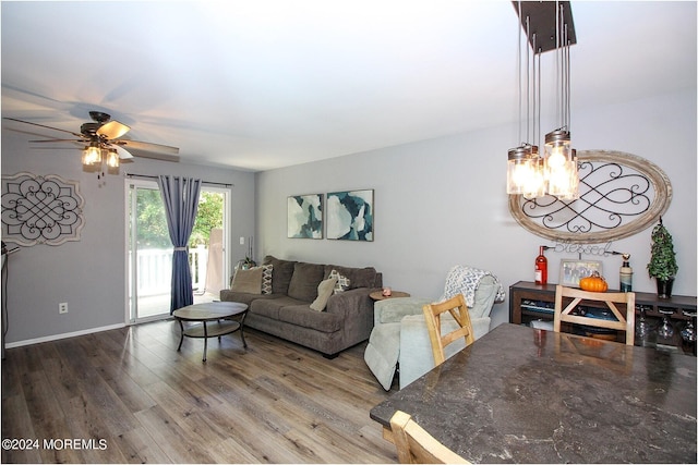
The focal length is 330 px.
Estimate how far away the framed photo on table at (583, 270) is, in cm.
289.9
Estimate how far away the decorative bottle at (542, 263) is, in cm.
302.5
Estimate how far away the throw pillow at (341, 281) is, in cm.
407.0
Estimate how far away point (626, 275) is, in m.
2.605
